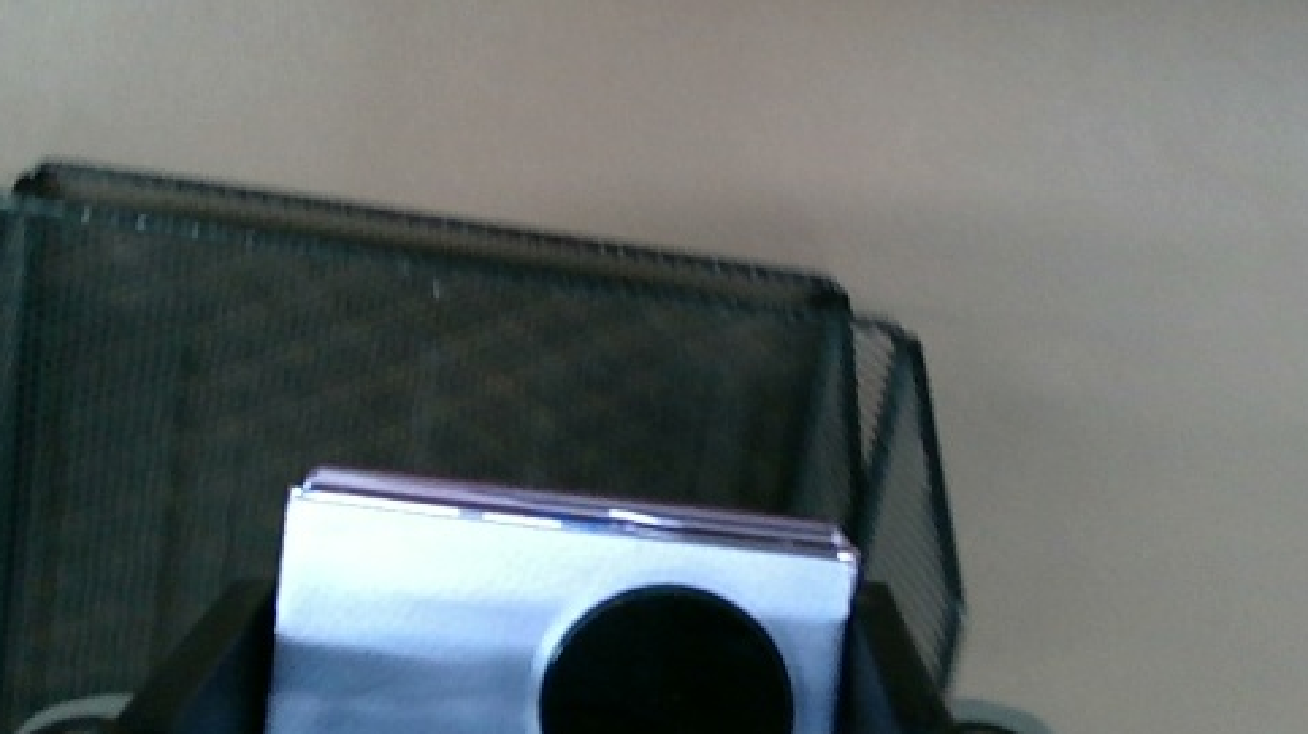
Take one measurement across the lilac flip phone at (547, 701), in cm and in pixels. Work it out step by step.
Physical span ≈ 7.3 cm
Endpoints: (275, 673), (833, 732)
Span in the image = √((833 − 275)² + (732 − 673)²) = 561 px
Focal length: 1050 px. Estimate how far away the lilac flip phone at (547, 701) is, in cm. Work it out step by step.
Distance = focal length × physical span / span in the image = 1050 × 7.3 / 561 = 13.7 cm
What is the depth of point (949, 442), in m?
0.35
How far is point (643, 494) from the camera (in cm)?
33.5
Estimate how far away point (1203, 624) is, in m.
0.37
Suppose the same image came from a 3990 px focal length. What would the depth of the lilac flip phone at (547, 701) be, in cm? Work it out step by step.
Distance = focal length × physical span / span in the image = 3990 × 7.3 / 561 = 51.9 cm
